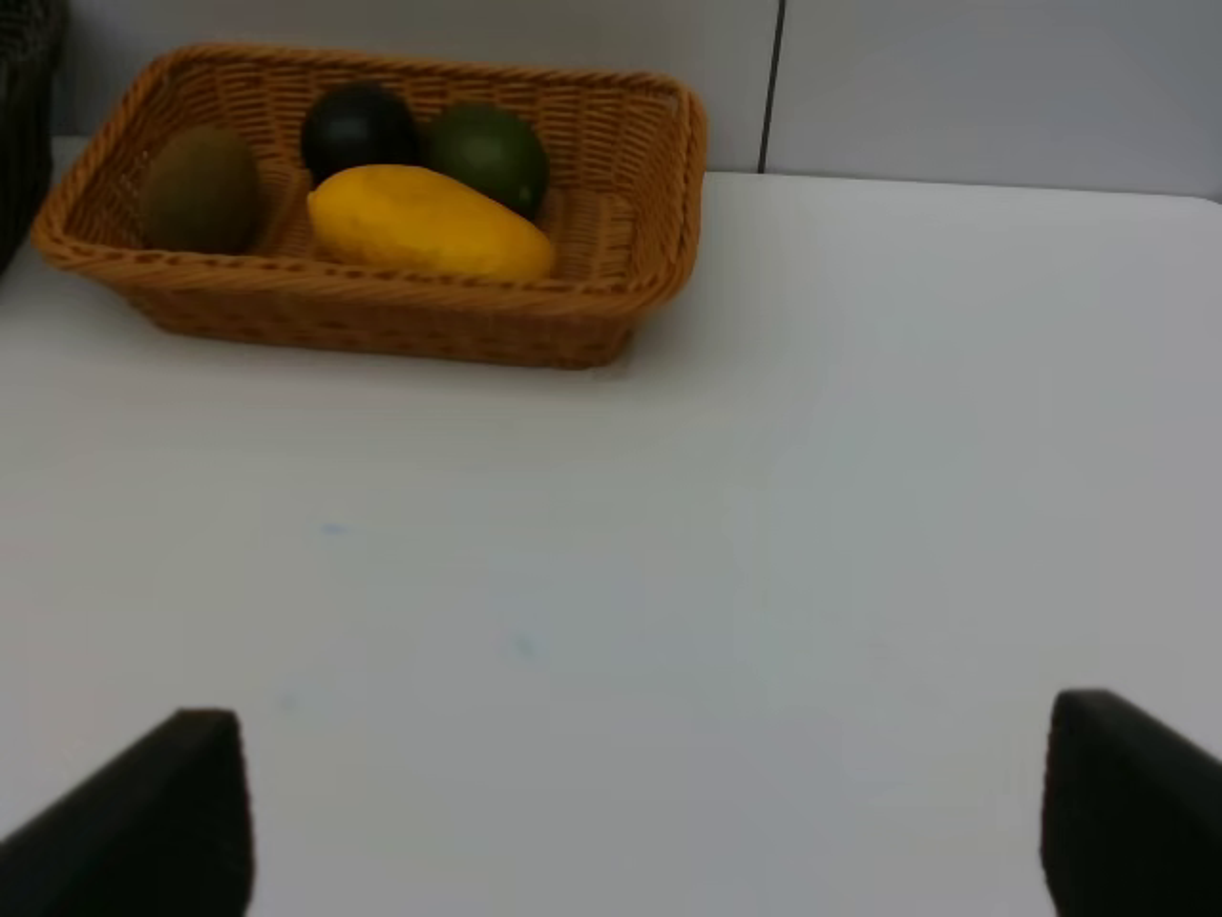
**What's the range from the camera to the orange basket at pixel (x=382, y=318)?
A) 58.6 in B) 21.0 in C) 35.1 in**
B

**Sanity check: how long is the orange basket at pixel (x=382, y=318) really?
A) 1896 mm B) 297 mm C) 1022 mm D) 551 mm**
B

